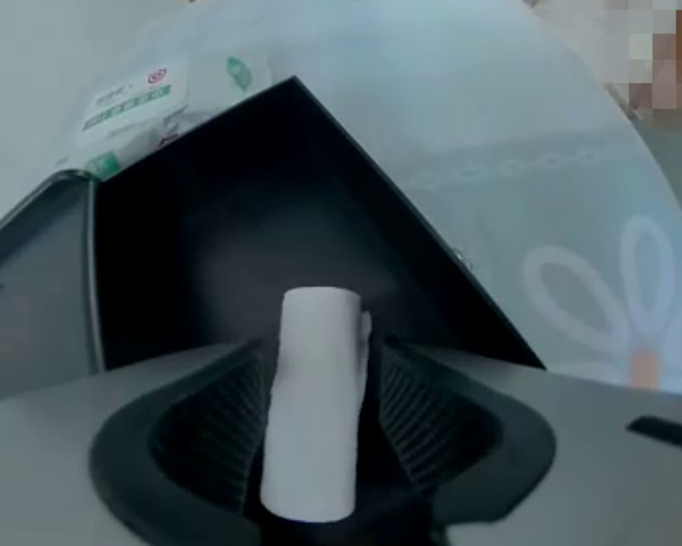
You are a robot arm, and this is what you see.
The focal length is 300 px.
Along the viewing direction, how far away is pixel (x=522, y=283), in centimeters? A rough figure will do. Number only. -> 14
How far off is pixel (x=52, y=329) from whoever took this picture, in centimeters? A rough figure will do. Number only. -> 10
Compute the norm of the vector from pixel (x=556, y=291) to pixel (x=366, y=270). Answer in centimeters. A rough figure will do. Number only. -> 10
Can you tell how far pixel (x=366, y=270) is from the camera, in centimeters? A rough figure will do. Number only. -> 15
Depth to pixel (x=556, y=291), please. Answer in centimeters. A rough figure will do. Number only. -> 13
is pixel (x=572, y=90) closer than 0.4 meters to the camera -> Yes
